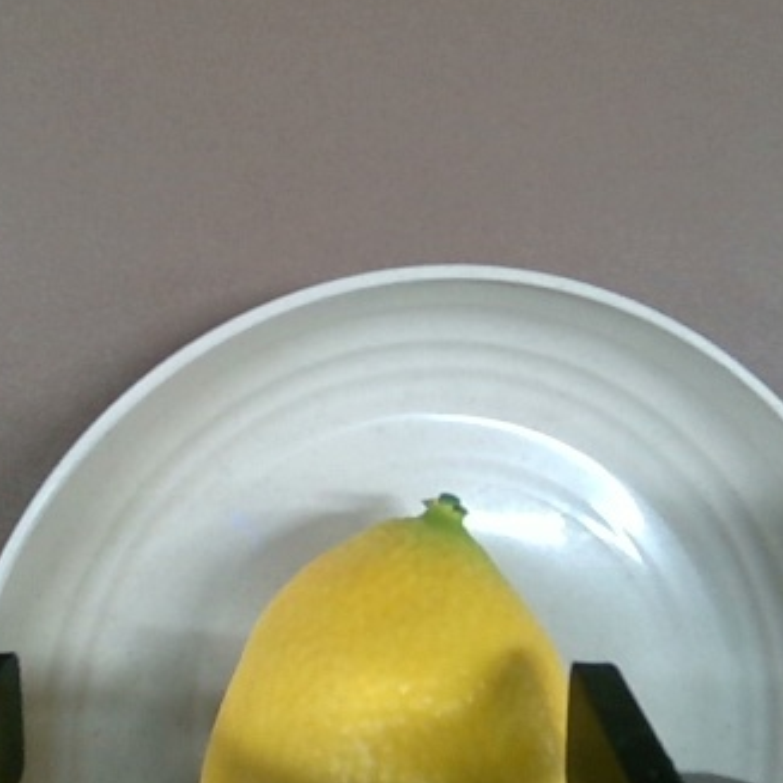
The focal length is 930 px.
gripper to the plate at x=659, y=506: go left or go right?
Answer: right
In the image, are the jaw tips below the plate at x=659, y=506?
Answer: yes
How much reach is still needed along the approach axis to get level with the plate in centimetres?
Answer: 4.3 centimetres
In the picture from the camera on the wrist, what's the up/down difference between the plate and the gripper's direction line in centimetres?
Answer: up by 2.5 centimetres
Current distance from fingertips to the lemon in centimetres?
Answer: 3.2 centimetres
